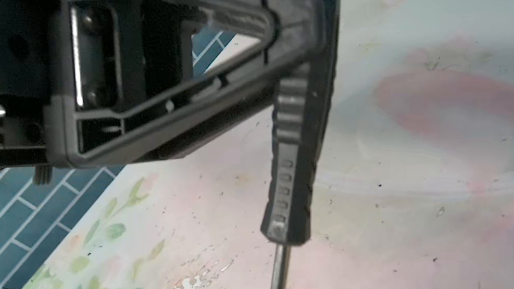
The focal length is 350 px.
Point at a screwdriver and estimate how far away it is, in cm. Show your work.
Pixel: (301, 109)
Opposite edges: (264, 215), (310, 222)
Size in the image = sqrt((310 - 264)**2 + (222 - 215)**2) = 47 px
True size ~ 1.3 cm
Distance = focal length * true size / size in the image = 350 * 1.3 / 47 = 9.7 cm
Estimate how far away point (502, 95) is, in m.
0.290
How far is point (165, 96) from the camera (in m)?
0.097
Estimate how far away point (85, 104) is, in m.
0.100
